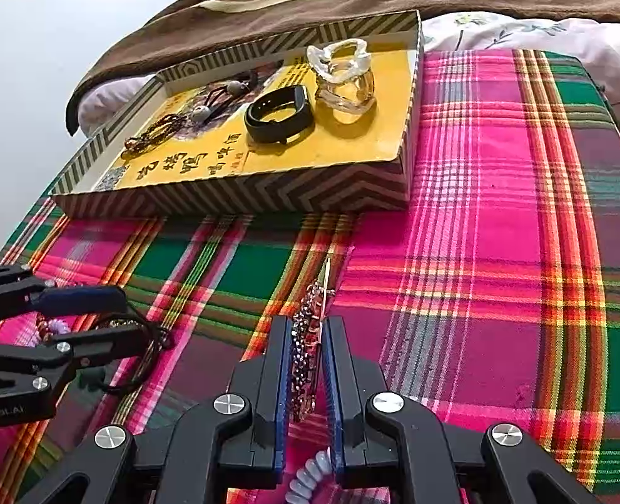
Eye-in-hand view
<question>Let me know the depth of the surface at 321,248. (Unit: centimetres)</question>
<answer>20.3 centimetres</answer>
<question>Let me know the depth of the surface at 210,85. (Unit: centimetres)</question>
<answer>41.4 centimetres</answer>
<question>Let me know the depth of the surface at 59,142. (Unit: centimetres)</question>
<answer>126.8 centimetres</answer>
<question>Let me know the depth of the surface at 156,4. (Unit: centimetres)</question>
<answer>155.3 centimetres</answer>
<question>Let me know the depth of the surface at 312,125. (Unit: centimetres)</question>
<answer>27.6 centimetres</answer>
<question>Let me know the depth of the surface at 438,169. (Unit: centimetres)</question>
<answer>21.2 centimetres</answer>
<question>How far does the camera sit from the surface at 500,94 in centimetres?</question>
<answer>23.7 centimetres</answer>
